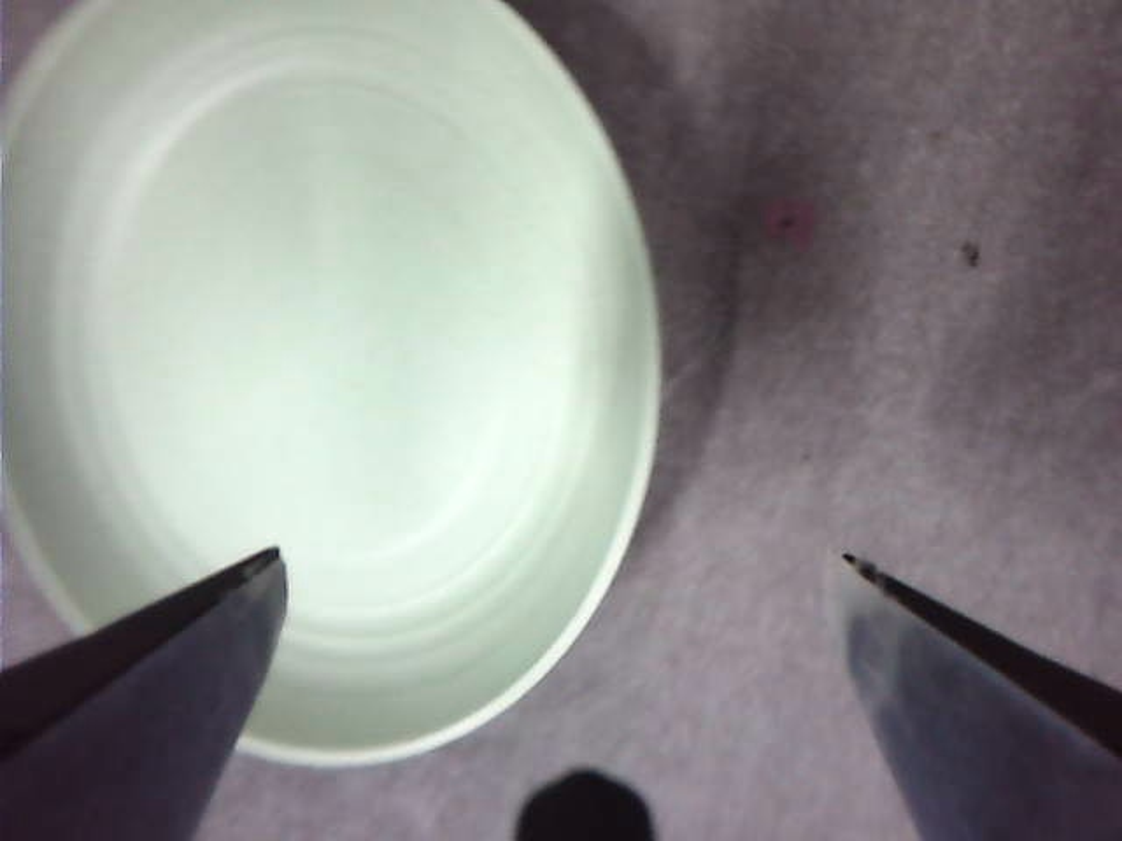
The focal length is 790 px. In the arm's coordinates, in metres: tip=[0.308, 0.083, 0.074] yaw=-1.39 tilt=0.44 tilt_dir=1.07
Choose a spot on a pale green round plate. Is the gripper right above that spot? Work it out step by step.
Pale green round plate: at (328, 307)
Going straight down, the gripper lands at: (662, 501)
Offset right in the image: about -0.093 m
Offset up in the image: about 0.047 m
Image right, in the arm's axes = (cos(yaw), sin(yaw)) = (cos(-1.39), sin(-1.39)) = (0.180, -0.984)
Image up, in the arm's axes = (-sin(yaw), cos(yaw)) = (0.984, 0.180)
Move = offset right * image right + offset up * image up = -0.093 * (0.180, -0.984) + 0.047 * (0.984, 0.180) = (0.030, 0.100) m
New position = tip + move = (0.308, 0.083) + (0.030, 0.100) = (0.338, 0.183) m
Length of the move = sqrt(0.030^2 + 0.100^2) = 0.104 m
Lined up (within 0.02 m)? 0.104 >= 0.02, so no
